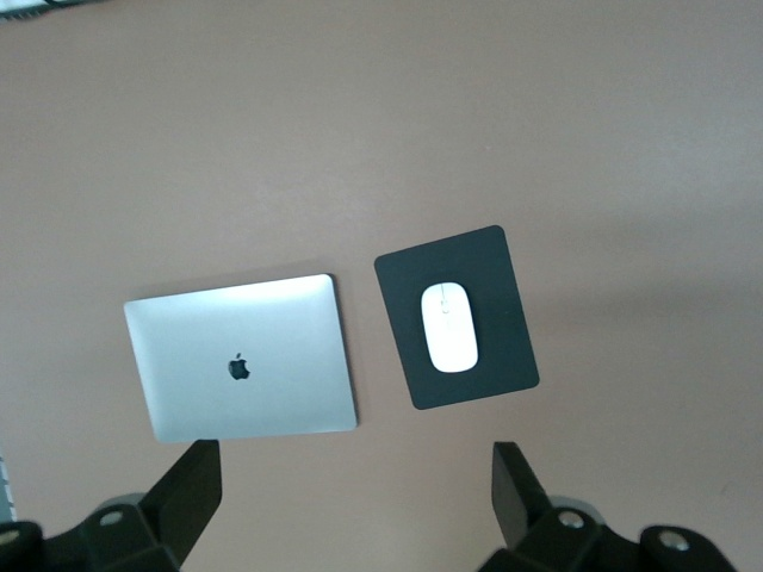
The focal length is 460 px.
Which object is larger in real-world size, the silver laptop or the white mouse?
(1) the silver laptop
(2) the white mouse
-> 1
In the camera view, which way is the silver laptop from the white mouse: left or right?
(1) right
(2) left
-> 2
